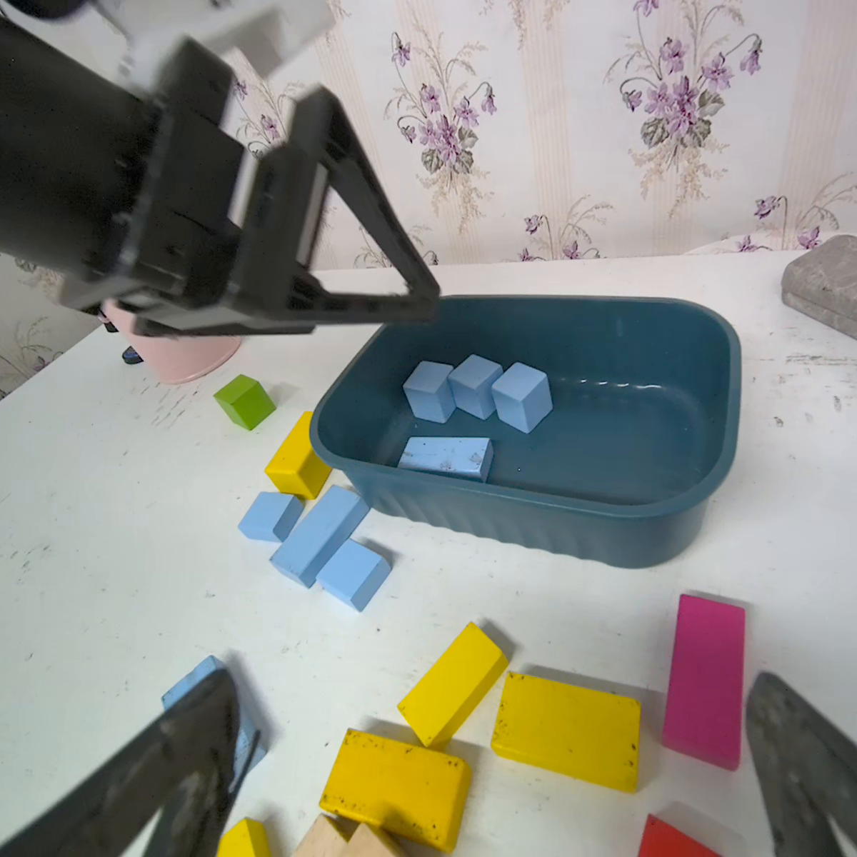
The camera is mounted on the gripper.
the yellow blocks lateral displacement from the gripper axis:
Right: 2.9 centimetres
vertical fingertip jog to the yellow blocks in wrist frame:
Down: 11.2 centimetres
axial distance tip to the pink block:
7.9 centimetres
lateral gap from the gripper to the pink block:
Right: 8.9 centimetres
